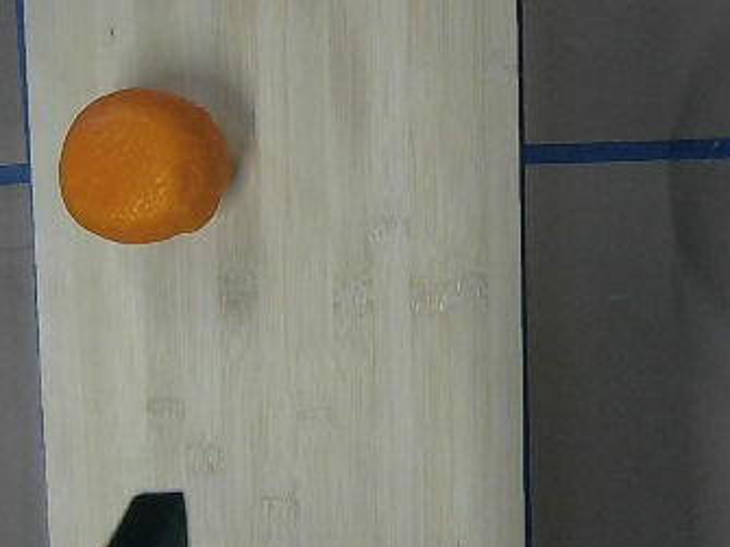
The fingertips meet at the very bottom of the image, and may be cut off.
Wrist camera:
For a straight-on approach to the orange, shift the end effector 13 cm left and 3 cm up.
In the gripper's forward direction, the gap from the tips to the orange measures 28 cm.
